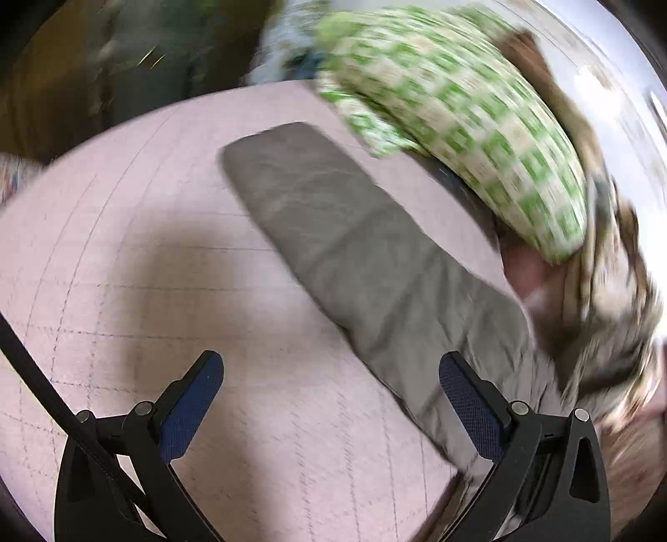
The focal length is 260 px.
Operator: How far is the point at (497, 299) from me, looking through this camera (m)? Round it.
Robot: Looks like 0.23 metres.
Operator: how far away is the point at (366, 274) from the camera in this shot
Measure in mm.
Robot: It's about 204 millimetres away.
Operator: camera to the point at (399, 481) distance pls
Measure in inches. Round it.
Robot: Its depth is about 6 inches.
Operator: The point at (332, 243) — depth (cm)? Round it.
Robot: Somewhere near 21 centimetres.
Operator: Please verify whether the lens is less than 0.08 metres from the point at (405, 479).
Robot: No.
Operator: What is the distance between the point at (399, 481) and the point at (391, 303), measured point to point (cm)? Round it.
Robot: Just about 15 centimetres.
